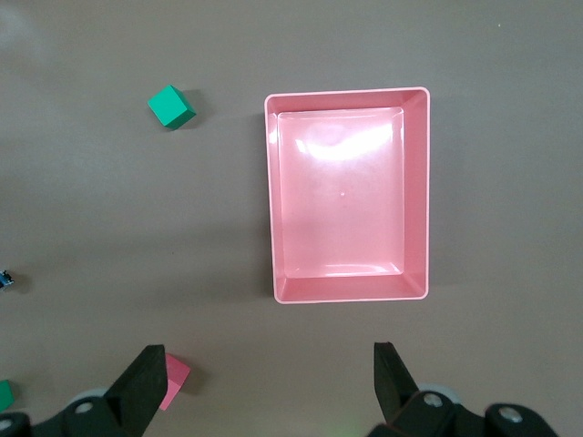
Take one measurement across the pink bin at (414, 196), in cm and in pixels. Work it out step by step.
True size ≈ 32.6 cm
Opposite edges: (346, 91), (354, 301)
Size in the image = √((354 - 346)² + (301 - 91)²) = 210 px
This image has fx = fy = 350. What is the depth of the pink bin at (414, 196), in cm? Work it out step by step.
Depth = focal length · true size / size in the image = 350 · 32.6 / 210 = 54.3 cm
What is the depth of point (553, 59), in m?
0.583
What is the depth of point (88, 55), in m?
0.611
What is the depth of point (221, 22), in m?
0.595
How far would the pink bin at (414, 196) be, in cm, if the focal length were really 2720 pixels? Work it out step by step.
Depth = focal length · true size / size in the image = 2720 · 32.6 / 210 = 422.2 cm
